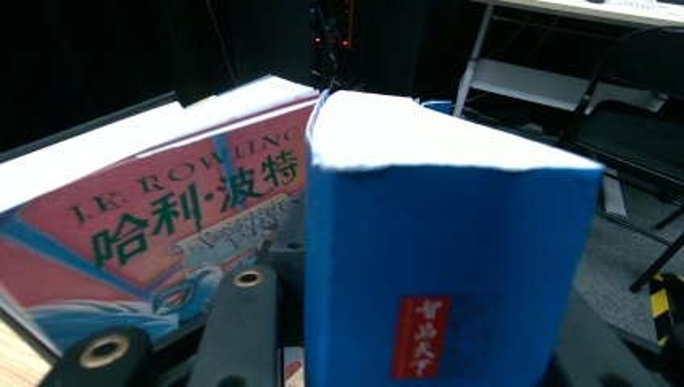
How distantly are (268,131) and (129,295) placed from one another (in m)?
0.10

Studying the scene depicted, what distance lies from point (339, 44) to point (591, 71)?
1141 mm

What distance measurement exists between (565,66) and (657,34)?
28.92 inches

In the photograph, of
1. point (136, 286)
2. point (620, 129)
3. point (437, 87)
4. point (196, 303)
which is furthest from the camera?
point (437, 87)

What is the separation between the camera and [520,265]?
0.05 meters

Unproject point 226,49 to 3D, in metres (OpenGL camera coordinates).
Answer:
(-0.414, 0.530, -1.268)

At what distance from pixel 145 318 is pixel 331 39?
1756 mm

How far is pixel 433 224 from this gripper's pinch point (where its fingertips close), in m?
0.07

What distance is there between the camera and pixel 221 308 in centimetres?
6.4

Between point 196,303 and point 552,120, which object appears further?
point 552,120

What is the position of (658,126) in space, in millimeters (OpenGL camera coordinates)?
(1037, 222, -1132)

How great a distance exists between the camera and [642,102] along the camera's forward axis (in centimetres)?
140.2

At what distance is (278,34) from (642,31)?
43.62 inches

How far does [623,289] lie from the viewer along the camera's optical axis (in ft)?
3.79

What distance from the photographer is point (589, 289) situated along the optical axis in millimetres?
1148

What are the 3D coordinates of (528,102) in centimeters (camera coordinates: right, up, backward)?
(101.4, 49.9, -188.0)

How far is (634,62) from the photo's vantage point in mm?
921

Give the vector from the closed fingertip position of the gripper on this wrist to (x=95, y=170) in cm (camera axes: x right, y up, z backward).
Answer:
(-10.5, 1.8, -2.3)

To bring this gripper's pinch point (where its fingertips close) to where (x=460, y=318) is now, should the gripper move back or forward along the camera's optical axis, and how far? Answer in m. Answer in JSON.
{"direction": "back", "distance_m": 0.060}

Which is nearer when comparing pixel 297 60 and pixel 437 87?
pixel 297 60

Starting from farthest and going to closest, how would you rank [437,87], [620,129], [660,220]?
[437,87] → [660,220] → [620,129]

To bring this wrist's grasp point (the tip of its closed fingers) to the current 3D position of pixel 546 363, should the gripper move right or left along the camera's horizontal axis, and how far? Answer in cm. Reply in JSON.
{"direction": "right", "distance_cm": 2.4}

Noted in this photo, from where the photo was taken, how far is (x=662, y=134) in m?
1.10

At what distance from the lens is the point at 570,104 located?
1.54 metres

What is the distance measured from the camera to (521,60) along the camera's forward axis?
1.61 metres

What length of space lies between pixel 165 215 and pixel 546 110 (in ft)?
6.93

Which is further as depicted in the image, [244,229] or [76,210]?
[244,229]
